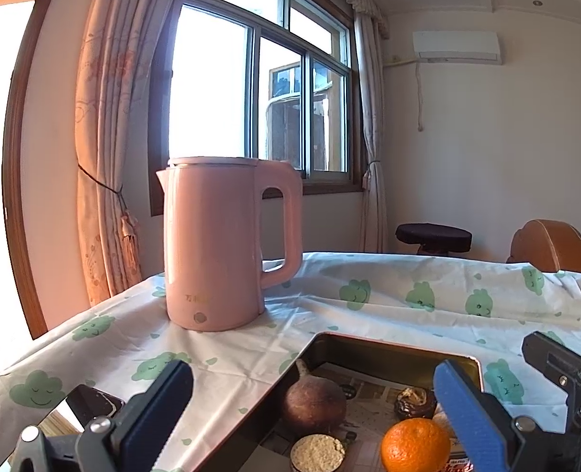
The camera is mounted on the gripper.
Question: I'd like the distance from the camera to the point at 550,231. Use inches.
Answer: 41.0 inches

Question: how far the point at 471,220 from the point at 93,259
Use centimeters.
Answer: 258.4 centimeters

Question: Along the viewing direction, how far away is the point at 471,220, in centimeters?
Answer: 217.4 centimeters

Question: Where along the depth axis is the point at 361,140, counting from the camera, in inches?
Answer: 91.0 inches

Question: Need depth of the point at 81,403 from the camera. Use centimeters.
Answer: 18.4 centimeters

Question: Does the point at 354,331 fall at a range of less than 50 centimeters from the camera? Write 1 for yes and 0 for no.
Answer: 1

